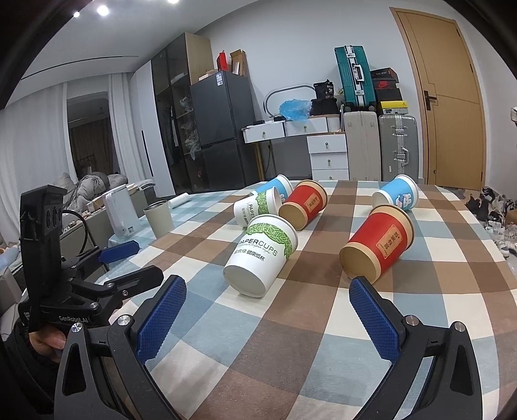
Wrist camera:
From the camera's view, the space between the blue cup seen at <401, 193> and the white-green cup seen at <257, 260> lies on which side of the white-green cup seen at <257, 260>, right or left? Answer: Right.
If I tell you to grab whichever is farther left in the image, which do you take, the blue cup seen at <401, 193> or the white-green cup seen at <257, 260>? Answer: The white-green cup.
